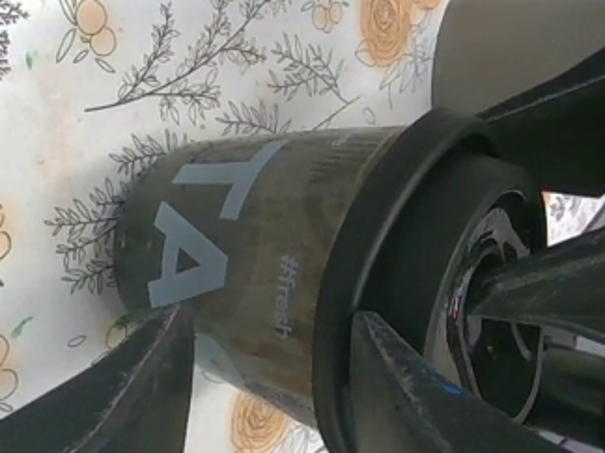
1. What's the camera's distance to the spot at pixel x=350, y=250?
It's 6.0 inches away.
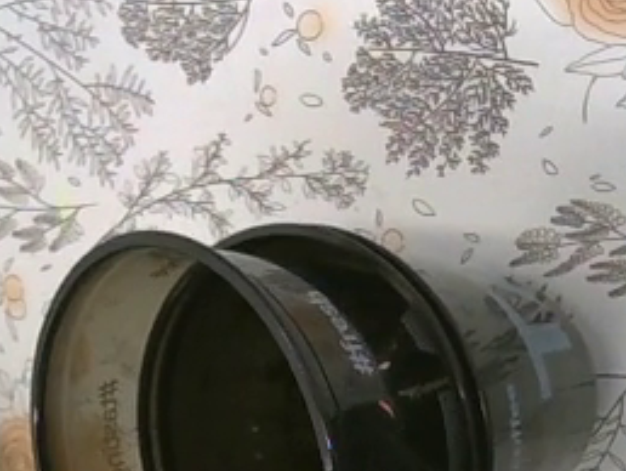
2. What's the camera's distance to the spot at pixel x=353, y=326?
It's 6.5 inches away.
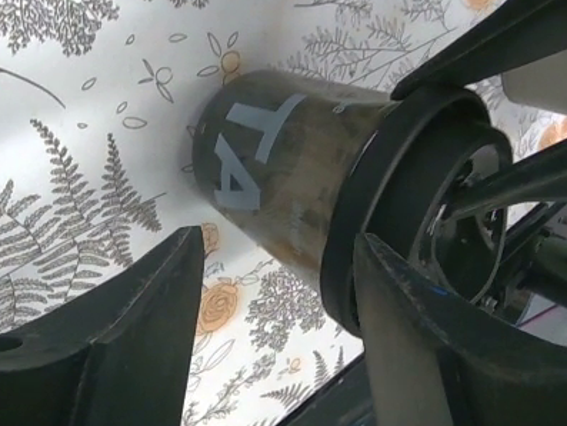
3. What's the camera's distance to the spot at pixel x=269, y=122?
It's 7.4 inches away.
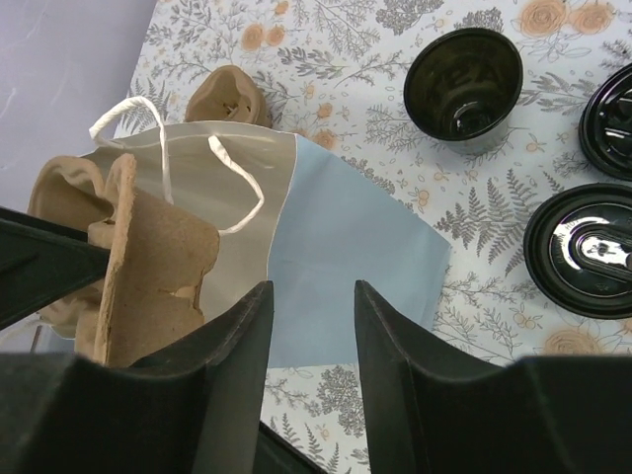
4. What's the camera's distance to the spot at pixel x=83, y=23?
It's 24.2 inches away.
